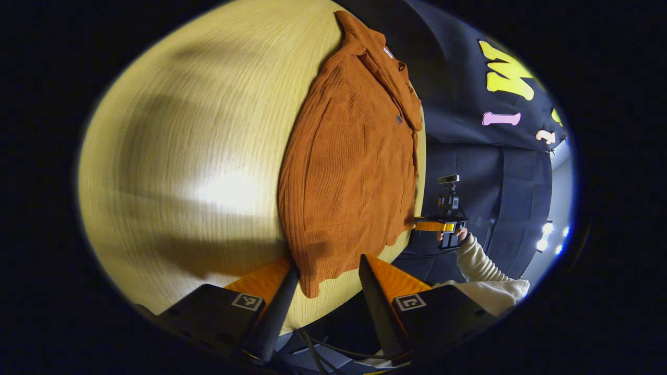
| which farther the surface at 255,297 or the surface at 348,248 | surface at 348,248 |
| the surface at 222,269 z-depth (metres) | 0.096 |
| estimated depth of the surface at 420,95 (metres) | 0.546 |
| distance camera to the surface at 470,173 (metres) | 0.828 |
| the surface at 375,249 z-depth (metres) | 0.275 |
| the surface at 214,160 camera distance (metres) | 0.090 |
